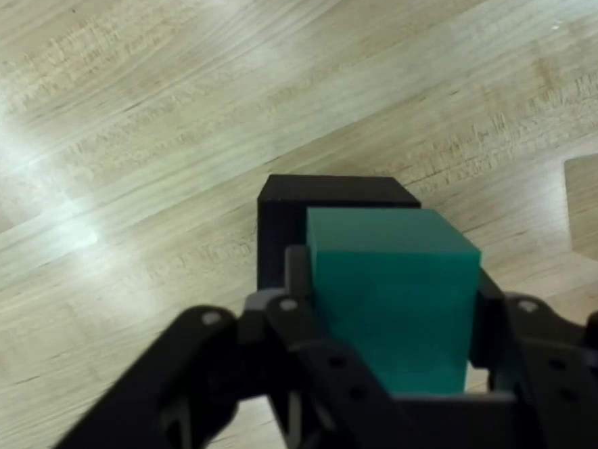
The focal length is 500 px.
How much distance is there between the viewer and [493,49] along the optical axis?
24.6 cm

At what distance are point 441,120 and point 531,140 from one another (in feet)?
0.154

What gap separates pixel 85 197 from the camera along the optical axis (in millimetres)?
274

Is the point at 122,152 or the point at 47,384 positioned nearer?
the point at 122,152

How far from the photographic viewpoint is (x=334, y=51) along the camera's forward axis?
24.9 centimetres

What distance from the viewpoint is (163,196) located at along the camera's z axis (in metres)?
0.272

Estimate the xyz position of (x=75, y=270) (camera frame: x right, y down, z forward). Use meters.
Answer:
(-0.130, 0.027, 0.285)

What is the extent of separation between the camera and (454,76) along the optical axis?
0.820 ft

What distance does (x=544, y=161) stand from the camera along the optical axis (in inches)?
10.18

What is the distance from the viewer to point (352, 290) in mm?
139

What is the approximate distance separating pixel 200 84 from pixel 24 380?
0.213 metres

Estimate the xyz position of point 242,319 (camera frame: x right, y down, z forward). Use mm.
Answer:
(-14, 24, 126)

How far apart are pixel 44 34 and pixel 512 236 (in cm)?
26.6

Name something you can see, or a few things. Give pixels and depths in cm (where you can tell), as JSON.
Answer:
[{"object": "green block", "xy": [390, 313], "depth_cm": 14.0}, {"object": "black block", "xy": [281, 241]}]

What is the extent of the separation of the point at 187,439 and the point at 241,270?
183mm

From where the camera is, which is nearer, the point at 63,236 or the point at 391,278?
the point at 391,278

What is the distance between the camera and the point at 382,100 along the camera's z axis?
25.4 centimetres
